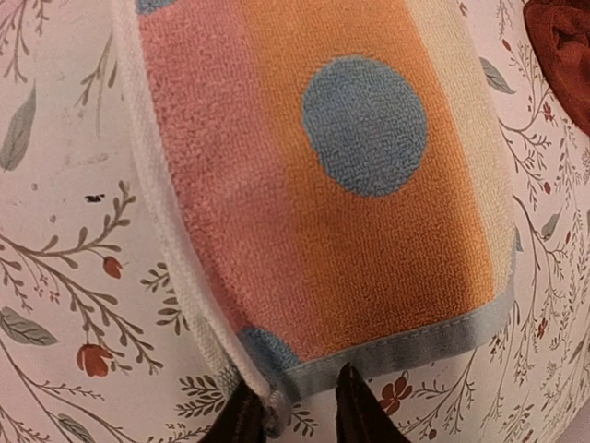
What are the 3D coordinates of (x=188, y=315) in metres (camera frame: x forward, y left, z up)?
(0.085, 0.032, -0.028)

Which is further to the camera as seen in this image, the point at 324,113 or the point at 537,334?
the point at 537,334

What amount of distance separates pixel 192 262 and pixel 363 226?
0.176ft

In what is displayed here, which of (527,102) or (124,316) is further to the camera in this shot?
(527,102)

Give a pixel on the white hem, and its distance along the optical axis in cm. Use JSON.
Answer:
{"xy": [167, 240], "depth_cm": 8.2}

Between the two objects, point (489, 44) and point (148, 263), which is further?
point (489, 44)

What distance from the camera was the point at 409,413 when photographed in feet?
0.392

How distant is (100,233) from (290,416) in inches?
3.53

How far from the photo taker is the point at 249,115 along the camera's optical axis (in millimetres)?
86

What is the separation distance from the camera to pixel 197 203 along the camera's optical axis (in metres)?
0.084

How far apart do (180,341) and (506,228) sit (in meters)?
0.141

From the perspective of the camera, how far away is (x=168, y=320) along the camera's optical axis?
0.085 meters

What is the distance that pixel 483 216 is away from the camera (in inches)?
4.37

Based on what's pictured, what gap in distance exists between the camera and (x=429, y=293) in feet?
0.347

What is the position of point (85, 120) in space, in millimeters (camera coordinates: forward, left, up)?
(73, 61, 28)

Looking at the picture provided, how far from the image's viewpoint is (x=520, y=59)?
0.428 feet

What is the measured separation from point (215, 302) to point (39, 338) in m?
0.061

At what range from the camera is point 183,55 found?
7.9cm
